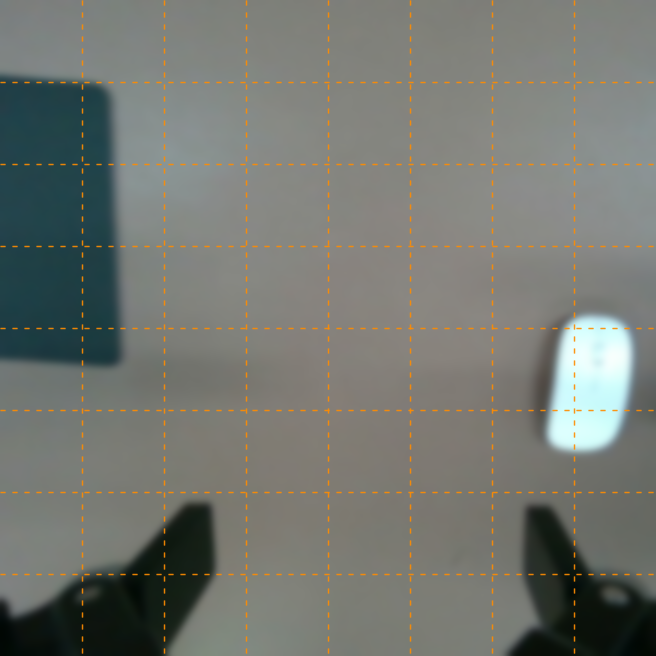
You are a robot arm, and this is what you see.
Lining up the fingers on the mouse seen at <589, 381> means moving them 15.3 centimeters right and 0.5 centimeters up.
